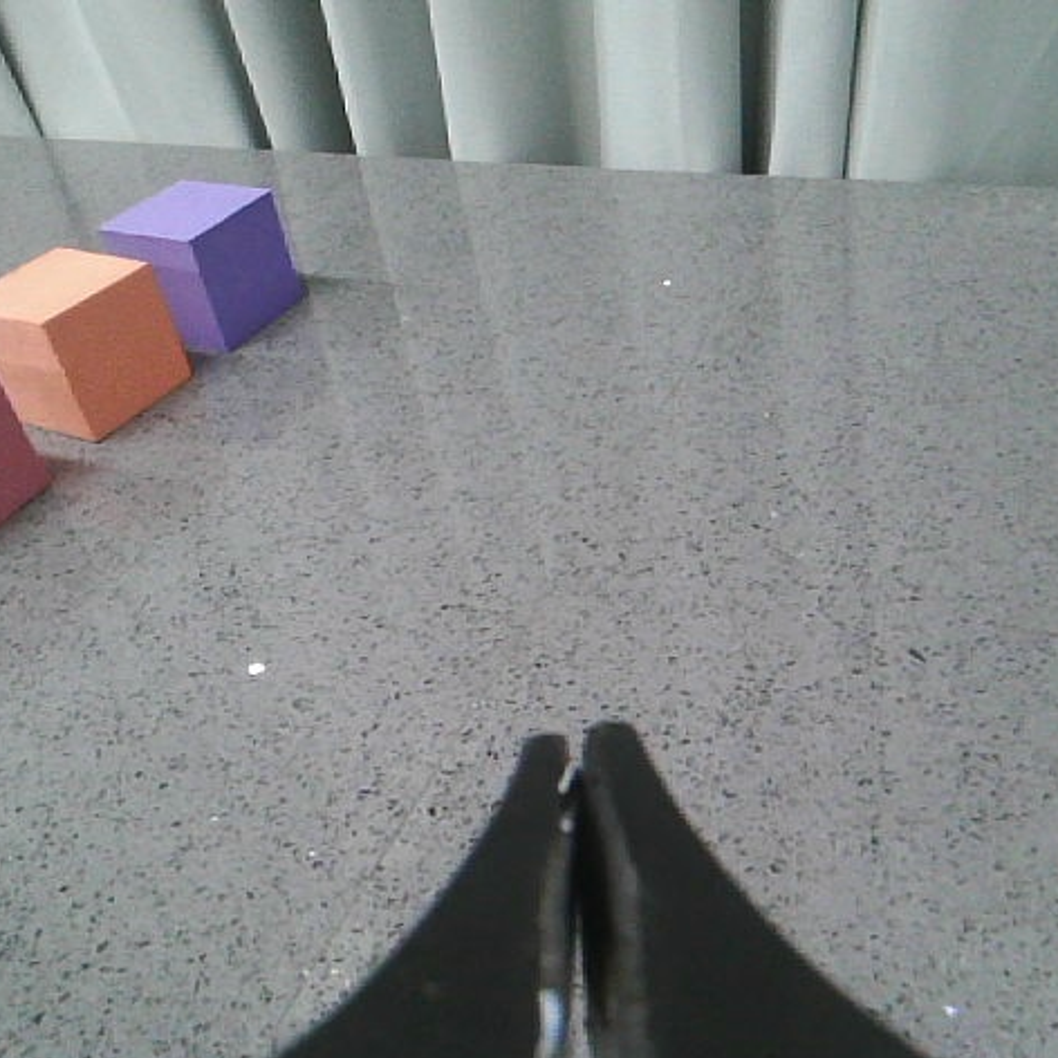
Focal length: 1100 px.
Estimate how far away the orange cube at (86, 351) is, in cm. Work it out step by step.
Physical size ≈ 8.4 cm
Endpoints: (34, 261), (126, 420)
Apparent size = √((126 - 34)² + (420 - 261)²) = 184 px
Depth = focal length × physical size / apparent size = 1100 × 8.4 / 184 = 50.2 cm
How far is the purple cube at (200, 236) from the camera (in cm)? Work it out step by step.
Physical size ≈ 8.2 cm
Endpoints: (166, 188), (264, 325)
Apparent size = √((264 - 166)² + (325 - 188)²) = 168 px
Depth = focal length × physical size / apparent size = 1100 × 8.2 / 168 = 53.7 cm
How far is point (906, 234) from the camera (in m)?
0.560
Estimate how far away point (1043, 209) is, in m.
0.562
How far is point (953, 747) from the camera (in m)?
0.311
